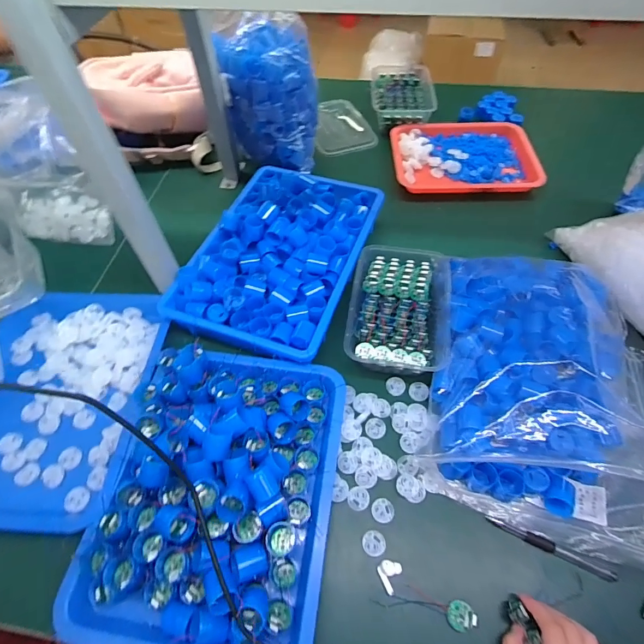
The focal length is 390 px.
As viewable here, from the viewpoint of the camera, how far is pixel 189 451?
0.432m

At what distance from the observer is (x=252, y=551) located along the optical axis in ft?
1.291

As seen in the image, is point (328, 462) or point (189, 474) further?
point (328, 462)

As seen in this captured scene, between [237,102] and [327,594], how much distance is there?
2.534ft

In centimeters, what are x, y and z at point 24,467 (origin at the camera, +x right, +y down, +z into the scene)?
(-37.7, 18.5, 49.6)

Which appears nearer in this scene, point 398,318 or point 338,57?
point 398,318

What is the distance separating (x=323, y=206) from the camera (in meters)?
0.644

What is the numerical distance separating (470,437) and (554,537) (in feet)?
0.459

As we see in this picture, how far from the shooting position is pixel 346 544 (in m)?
0.448

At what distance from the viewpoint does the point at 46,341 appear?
59.5 centimetres

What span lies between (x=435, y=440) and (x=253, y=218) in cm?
43.0

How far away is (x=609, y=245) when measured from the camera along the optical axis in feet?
1.909

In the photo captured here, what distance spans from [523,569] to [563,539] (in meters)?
0.056

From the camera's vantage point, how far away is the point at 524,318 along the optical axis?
0.566 metres

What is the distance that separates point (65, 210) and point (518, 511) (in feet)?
3.020

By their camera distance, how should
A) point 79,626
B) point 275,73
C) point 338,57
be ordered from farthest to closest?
1. point 338,57
2. point 275,73
3. point 79,626

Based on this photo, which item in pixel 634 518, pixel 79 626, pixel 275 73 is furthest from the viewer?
pixel 275 73

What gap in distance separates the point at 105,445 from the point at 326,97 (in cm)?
95.6

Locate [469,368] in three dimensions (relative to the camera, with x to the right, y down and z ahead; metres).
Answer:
(0.188, 0.059, 0.501)

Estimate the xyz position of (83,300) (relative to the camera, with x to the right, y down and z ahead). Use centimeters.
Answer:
(-40.5, -3.7, 66.4)

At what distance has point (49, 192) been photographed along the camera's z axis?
2.591 feet

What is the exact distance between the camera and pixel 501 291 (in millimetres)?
551

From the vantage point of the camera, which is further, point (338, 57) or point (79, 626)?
point (338, 57)
